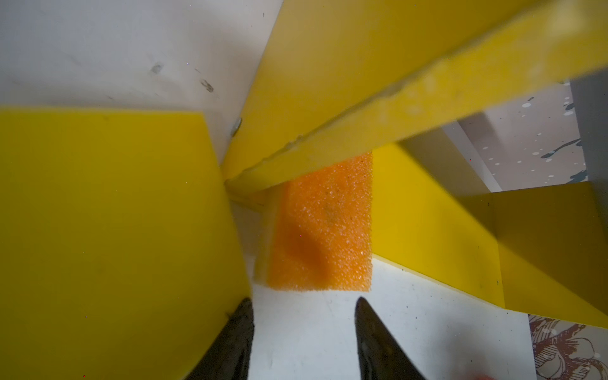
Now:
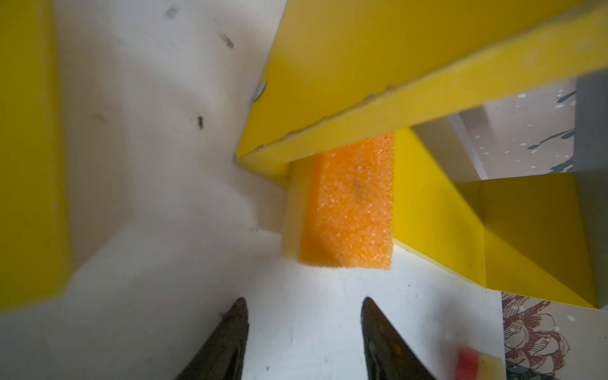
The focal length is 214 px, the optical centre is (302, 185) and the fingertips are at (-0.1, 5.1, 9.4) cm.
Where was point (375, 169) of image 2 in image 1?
[349, 193]
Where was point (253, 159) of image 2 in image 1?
[228, 189]
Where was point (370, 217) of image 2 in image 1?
[344, 239]
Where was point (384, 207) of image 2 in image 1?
[361, 229]
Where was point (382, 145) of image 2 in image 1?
[358, 169]
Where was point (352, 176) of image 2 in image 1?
[323, 201]
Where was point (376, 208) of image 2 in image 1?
[352, 230]
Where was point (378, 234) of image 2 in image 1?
[355, 256]
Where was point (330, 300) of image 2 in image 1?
[314, 322]
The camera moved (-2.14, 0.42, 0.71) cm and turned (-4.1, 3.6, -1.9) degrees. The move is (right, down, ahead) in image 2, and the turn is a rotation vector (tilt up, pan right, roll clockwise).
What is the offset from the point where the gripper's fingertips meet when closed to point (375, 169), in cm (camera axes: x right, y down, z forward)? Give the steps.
Same point in image 1: (349, 193)
Lens distortion: small
With the camera's turn undone = (349, 193) rotated by (4.1, -3.6, 1.9) degrees = (335, 179)
Disparity in x = 335 - 375 = -40 px
Pixels from centre = 335 - 302 = 33 px
Depth = (focal length · move right - pixels from centre · move ahead) / disparity = (214 · (-2.14) - 33 · 0.71) / (-40) = (-457.96 - 23.43) / (-40) = -481.39 / (-40) = 12.0 cm
Right of the camera = (x - centre x) · depth / focal length = (375 - 302) · 12.0 / 214 = 4.1 cm
Down from the camera = (y - centre y) · depth / focal length = (169 - 185) · 12.0 / 214 = -0.9 cm
From the fingertips = (right, down, depth) - fingertips = (4.1, -0.9, 12.0) - (-0.1, 5.1, 9.4) = (4.2, -6.0, 2.6) cm
If I closed now, would that point be between the fingertips? no
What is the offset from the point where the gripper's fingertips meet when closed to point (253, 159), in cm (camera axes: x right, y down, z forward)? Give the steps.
Same point in image 1: (228, 189)
Lens distortion: small
With the camera's turn undone = (228, 189) rotated by (4.1, -3.6, 1.9) degrees = (213, 171)
Disparity in x = 213 - 253 = -40 px
Pixels from centre = 213 - 302 = -89 px
Depth = (focal length · move right - pixels from centre · move ahead) / disparity = (214 · (-2.14) - (-89) · 0.71) / (-40) = (-457.96 - (-63.19)) / (-40) = -394.77 / (-40) = 9.9 cm
Right of the camera = (x - centre x) · depth / focal length = (253 - 302) · 9.9 / 214 = -2.3 cm
Down from the camera = (y - centre y) · depth / focal length = (159 - 185) · 9.9 / 214 = -1.2 cm
From the fingertips = (right, down, depth) - fingertips = (-2.3, -1.2, 9.9) - (-0.1, 5.1, 9.4) = (-2.2, -6.3, 0.5) cm
If I closed now, would that point be between the fingertips? no
